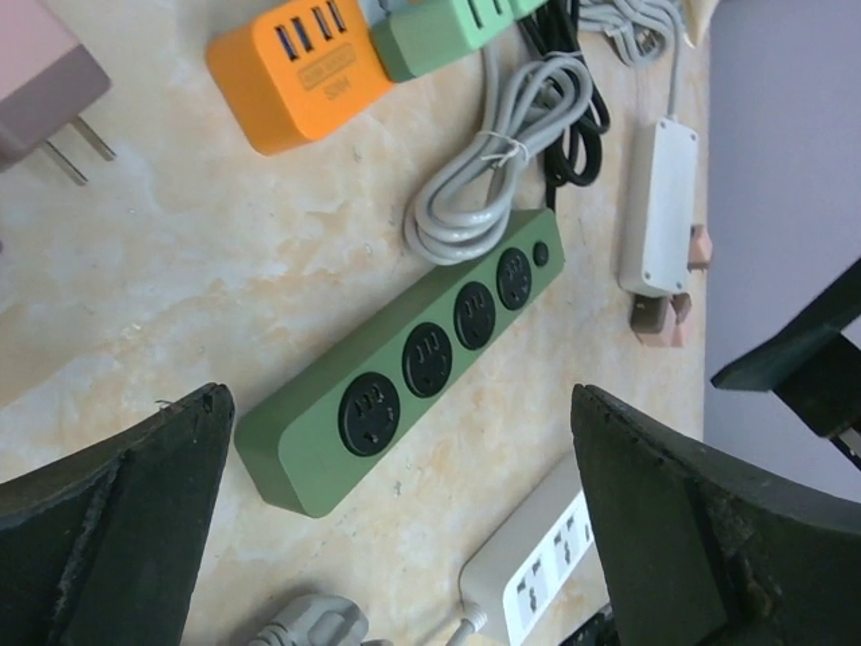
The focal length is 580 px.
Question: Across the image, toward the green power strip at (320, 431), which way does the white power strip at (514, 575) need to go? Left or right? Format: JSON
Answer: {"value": "left"}

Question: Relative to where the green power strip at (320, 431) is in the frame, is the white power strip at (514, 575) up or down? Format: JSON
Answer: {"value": "down"}

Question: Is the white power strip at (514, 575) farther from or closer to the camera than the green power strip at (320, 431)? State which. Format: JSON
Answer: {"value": "farther"}

